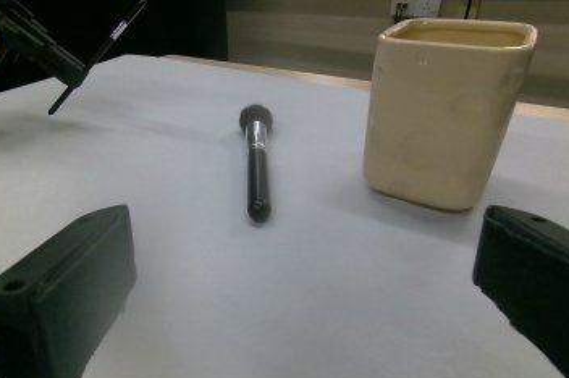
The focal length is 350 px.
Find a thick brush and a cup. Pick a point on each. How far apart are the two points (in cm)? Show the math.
Thick brush: pixel (256, 162), depth ~ 27.9 cm
Cup: pixel (445, 113), depth ~ 20.2 cm
Offset in the image plane ~ 11.4 cm
Depth offset = 27.9 - 20.2 = 7.7 cm
Distance = sqrt(offset in the image plane**2 + depth offset**2) = sqrt(11.4**2 + 7.7**2) = 13.8 cm
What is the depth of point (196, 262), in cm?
21.5
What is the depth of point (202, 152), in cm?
33.0
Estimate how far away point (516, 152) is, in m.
0.30
